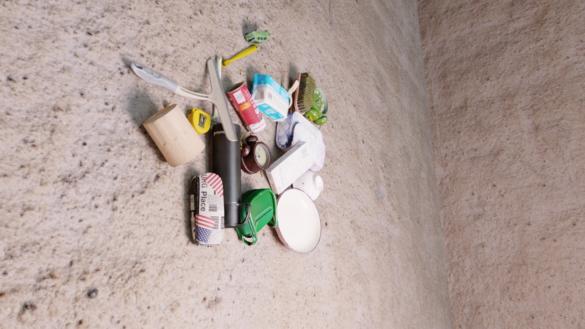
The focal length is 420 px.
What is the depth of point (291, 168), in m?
1.188
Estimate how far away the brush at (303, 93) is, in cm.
135.5
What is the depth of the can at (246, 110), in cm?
110.7
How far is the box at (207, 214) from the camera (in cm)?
90.9
